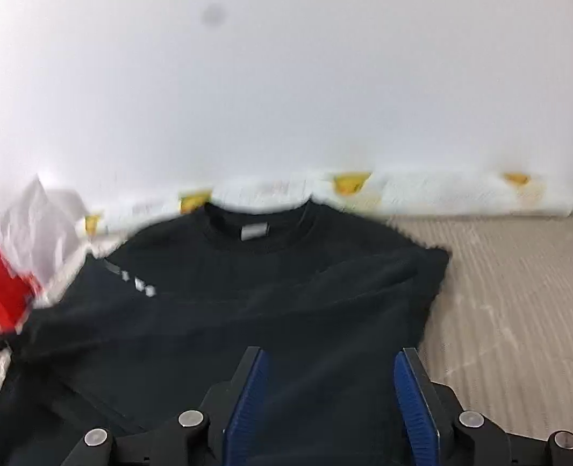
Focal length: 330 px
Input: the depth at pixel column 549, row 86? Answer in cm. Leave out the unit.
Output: 33.5
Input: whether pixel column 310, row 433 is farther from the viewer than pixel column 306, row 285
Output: no
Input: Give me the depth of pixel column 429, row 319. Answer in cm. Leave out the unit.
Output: 27.5
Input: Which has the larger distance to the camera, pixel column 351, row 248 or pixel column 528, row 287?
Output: pixel column 351, row 248
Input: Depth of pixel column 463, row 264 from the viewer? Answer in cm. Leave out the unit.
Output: 33.0
